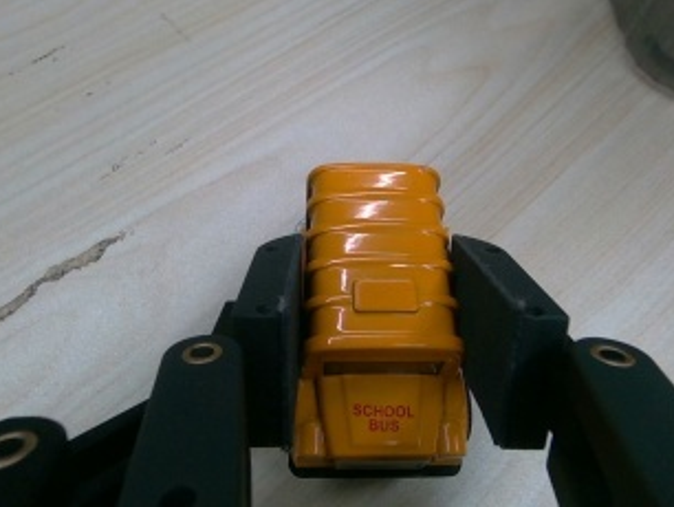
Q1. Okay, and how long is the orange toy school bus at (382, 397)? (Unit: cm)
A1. 6.8 centimeters.

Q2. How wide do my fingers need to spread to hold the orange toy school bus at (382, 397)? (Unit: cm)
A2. 2.8 centimeters.

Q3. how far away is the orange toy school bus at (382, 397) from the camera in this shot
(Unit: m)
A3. 0.088 meters.

